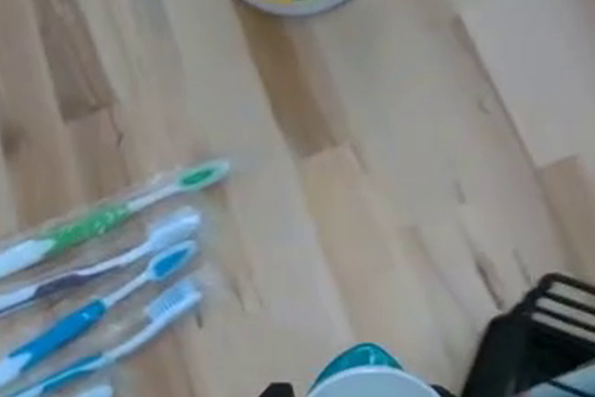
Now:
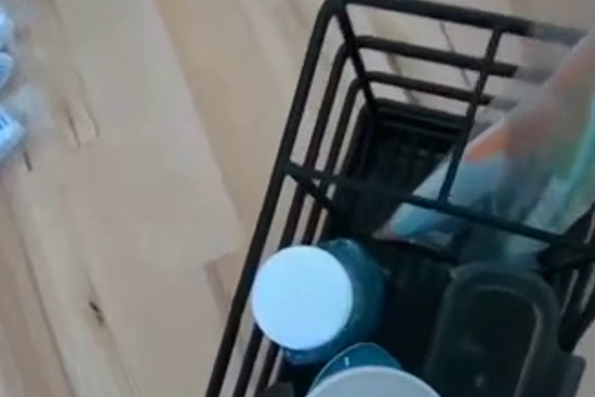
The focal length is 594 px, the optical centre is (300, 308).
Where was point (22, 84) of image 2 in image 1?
[204, 263]
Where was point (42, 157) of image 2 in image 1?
[213, 318]
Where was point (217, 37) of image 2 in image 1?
[357, 247]
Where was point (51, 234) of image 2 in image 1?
[216, 378]
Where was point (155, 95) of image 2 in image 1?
[308, 283]
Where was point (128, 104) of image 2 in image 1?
[286, 287]
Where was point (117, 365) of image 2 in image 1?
out of view
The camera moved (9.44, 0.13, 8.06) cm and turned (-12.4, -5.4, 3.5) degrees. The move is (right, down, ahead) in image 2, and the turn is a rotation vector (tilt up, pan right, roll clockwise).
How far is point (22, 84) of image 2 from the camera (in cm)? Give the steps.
Same point in image 1: (204, 263)
Lens distortion: small
Without the rotation = (204, 263) rotated by (12.4, 5.4, -3.5) degrees = (252, 135)
Shift in x = 252 - 22 = 230 px
Pixels from centre = 252 - 300 = -48 px
Depth = (focal length * move right - pixels from centre * move ahead) / shift = (594 * 9.44 - (-48) * 8.06) / 230 = (5607.36 - (-386.88)) / 230 = 5994.24 / 230 = 26.1 cm
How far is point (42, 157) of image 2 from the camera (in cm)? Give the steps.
Same point in image 1: (213, 318)
Lens distortion: small
Without the rotation = (213, 318) rotated by (12.4, 5.4, -3.5) degrees = (265, 192)
Shift in x = 265 - 42 = 223 px
Pixels from centre = 265 - 300 = -35 px
Depth = (focal length * move right - pixels from centre * move ahead) / shift = (594 * 9.44 - (-35) * 8.06) / 223 = (5607.36 - (-282.1)) / 223 = 5889.46 / 223 = 26.4 cm
